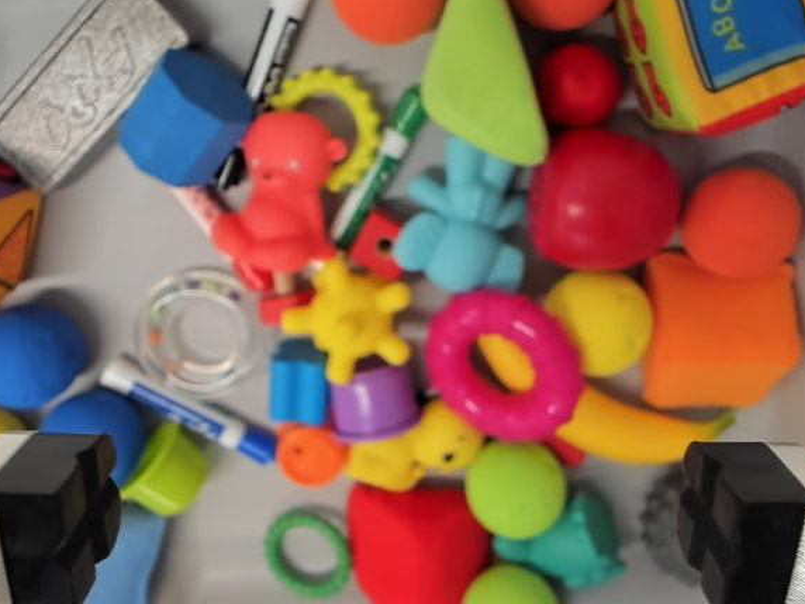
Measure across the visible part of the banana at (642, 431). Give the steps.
Physical size ~ 3.4 cm
Edge pixels: (635, 464), (647, 410)
Size in pixels = sqrt((647 - 635)**2 + (464 - 410)**2) = 55 px
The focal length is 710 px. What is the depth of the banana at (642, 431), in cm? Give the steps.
Distance = focal length * physical size / size in pixels = 710 * 3.4 / 55 = 43.9 cm
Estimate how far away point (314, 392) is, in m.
0.433
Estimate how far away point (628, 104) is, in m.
0.402
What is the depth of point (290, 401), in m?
0.437
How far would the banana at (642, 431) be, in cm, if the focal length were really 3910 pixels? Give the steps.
Distance = focal length * physical size / size in pixels = 3910 * 3.4 / 55 = 241.7 cm
